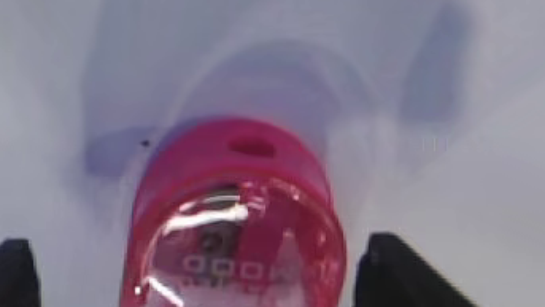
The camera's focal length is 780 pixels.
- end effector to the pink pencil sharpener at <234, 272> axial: 0.5 centimeters
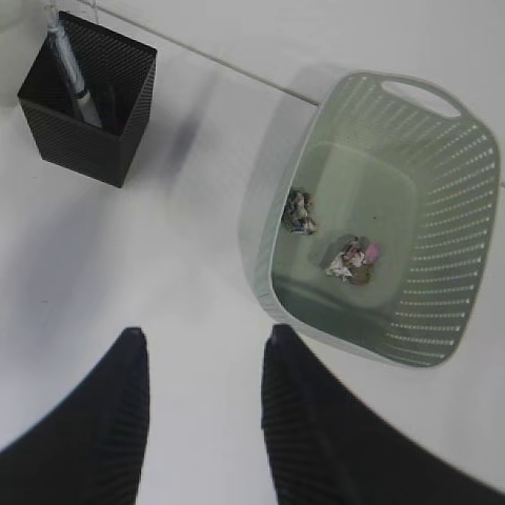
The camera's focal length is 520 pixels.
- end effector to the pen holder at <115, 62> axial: 30.6 centimeters
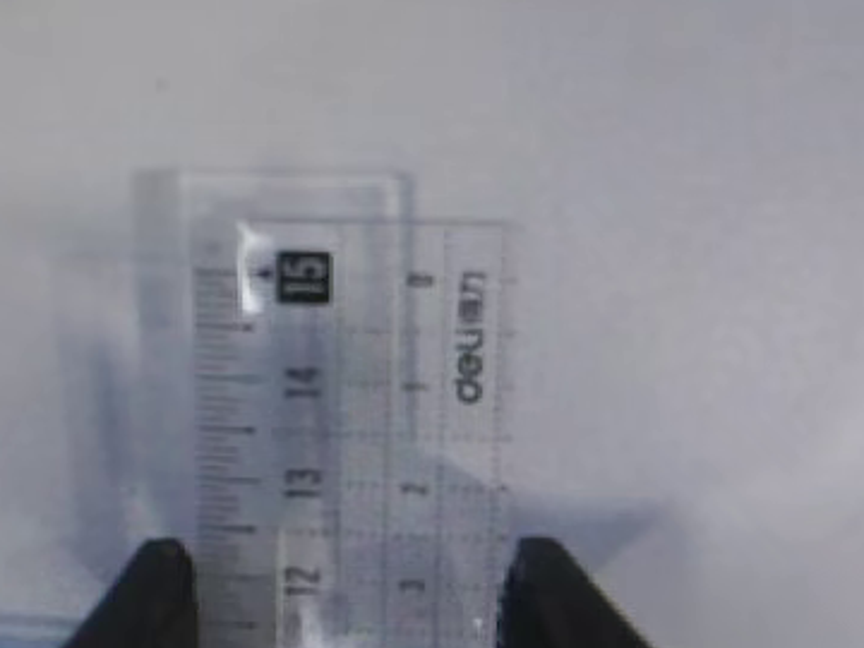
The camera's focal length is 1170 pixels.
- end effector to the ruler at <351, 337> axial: 0.6 centimeters
